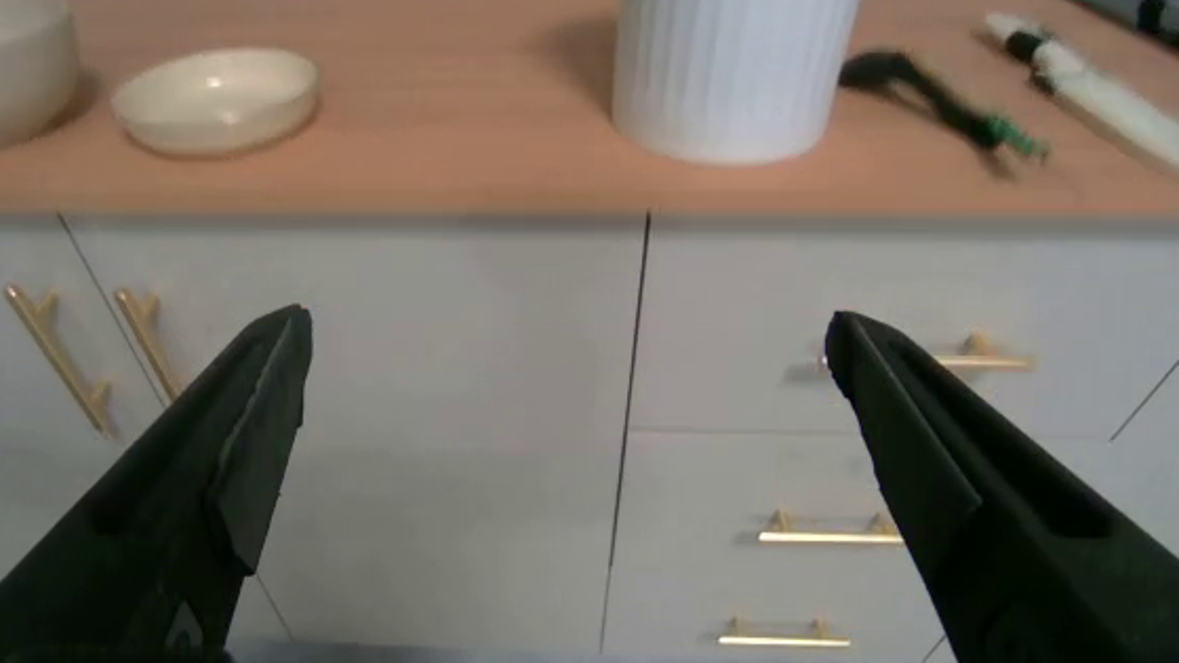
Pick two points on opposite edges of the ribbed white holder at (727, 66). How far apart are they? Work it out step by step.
True size ~ 12.9 cm
Edges: (615, 66), (841, 66)
Apparent size = 841 - 615 = 226 px
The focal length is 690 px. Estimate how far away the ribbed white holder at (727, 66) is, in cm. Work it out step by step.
Distance = focal length * true size / apparent size = 690 * 12.9 / 226 = 39.4 cm
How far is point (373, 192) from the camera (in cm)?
40.1
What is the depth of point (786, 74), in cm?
37.0
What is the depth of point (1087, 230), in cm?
40.4
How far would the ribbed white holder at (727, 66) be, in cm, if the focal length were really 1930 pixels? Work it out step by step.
Distance = focal length * true size / apparent size = 1930 * 12.9 / 226 = 110.2 cm
